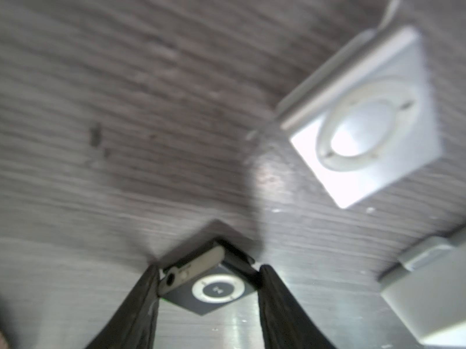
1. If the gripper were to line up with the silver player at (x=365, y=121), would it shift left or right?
Right
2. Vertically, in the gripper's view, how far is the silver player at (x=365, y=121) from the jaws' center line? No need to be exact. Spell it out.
Eight centimetres up
